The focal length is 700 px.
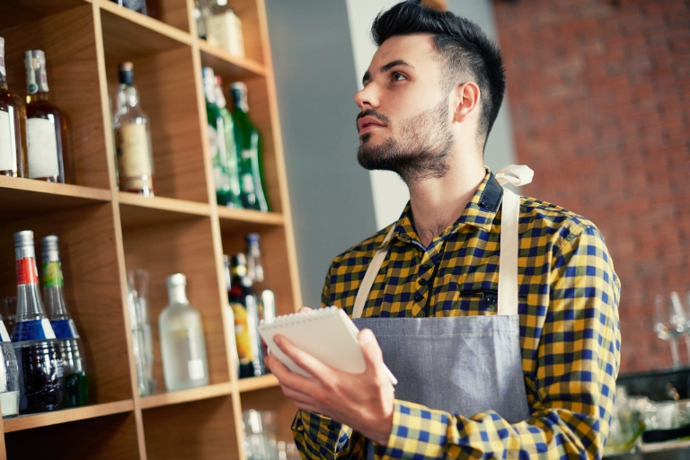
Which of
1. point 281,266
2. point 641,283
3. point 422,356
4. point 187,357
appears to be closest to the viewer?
point 422,356

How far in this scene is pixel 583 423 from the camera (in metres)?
0.99

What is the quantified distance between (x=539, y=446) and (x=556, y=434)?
30 mm

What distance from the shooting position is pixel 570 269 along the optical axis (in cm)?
108

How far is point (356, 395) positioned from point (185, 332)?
37.7 inches

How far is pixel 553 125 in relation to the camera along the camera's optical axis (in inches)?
142

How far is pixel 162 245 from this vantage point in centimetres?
188

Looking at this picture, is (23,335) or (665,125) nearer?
(23,335)

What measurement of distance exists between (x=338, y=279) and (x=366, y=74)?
433mm

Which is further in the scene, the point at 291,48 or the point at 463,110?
the point at 291,48

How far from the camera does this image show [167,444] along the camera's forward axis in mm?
1857

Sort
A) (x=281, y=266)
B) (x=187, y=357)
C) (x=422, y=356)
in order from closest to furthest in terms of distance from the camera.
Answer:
1. (x=422, y=356)
2. (x=187, y=357)
3. (x=281, y=266)

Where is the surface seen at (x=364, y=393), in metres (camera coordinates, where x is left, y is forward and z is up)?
(-0.03, 0.94, -0.22)

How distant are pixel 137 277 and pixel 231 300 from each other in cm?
30

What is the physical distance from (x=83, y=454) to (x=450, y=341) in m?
0.87

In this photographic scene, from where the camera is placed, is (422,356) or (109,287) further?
(109,287)

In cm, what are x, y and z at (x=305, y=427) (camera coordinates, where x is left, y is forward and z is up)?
(7, 126, -35)

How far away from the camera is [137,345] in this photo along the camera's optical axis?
1.71 meters

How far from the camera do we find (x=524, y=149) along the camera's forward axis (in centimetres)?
365

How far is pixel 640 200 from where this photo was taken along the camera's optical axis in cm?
349

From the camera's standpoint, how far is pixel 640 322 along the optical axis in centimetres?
345

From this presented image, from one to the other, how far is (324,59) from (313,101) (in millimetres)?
127

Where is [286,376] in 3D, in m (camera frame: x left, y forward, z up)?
(0.08, 1.00, -0.21)
